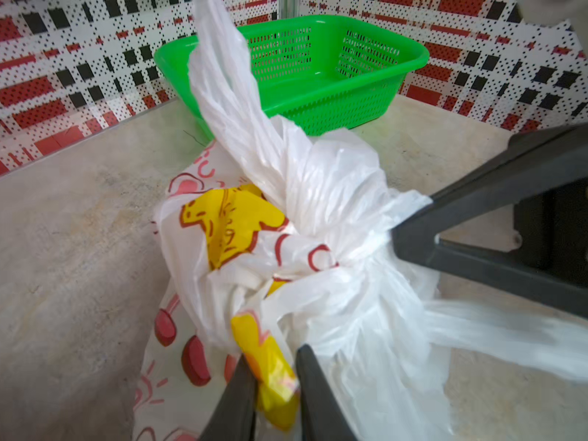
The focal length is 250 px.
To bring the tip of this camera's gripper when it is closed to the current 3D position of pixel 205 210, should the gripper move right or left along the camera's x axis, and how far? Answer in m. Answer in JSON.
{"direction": "left", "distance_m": 0.034}

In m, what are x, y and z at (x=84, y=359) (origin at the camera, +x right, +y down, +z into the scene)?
(-0.175, 0.109, 0.192)

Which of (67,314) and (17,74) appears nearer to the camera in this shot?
(67,314)

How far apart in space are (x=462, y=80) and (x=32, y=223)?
2.405 ft

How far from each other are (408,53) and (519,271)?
41.3 cm

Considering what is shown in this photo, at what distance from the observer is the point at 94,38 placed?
0.367 metres

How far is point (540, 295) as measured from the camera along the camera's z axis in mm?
101

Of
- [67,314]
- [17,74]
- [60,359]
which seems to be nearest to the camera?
[60,359]

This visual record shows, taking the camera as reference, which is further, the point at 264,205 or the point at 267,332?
the point at 264,205

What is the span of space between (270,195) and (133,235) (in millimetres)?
233

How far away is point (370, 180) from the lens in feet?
0.397

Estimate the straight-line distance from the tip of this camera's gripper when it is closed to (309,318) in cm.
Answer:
2.0

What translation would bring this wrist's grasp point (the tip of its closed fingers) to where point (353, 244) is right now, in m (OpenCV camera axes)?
(0.033, -0.040, 0.014)

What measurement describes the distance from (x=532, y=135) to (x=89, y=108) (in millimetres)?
569

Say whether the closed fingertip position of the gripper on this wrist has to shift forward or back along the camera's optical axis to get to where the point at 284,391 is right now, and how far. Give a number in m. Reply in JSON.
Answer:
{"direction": "back", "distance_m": 0.021}

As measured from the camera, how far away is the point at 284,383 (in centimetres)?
7.5

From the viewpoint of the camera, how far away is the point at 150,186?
1.049ft

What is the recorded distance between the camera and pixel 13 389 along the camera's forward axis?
0.176 metres

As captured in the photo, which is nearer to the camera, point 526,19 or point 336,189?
point 336,189

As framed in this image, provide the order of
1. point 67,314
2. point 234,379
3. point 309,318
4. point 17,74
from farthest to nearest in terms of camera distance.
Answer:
point 17,74 → point 67,314 → point 309,318 → point 234,379

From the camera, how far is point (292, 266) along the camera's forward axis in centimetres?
9.9

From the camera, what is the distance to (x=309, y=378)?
7.5cm

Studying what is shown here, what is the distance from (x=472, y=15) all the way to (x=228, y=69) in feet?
1.804

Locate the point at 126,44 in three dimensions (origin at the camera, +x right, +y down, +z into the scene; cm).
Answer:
(-29.4, -28.8, 40.5)

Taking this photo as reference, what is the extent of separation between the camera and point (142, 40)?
1.382ft

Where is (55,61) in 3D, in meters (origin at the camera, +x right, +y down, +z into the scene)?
(-0.363, -0.226, 0.342)

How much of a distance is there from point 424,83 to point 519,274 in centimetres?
57.0
